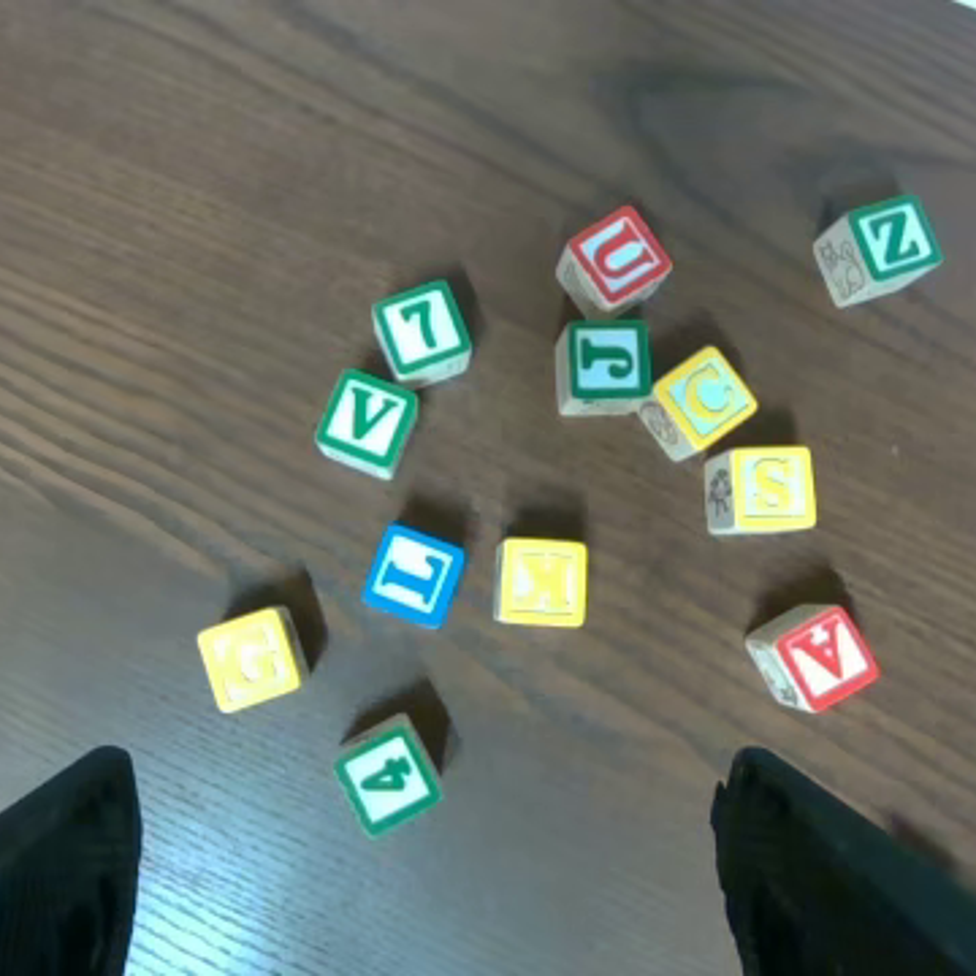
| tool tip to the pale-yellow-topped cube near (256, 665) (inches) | 9 |
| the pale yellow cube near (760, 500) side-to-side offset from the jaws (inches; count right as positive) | +5 |
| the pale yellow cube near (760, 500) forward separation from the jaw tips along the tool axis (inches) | 8 |
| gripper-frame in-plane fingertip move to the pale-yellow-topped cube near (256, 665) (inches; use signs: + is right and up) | [-2, -5] |
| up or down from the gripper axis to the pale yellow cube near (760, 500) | down |
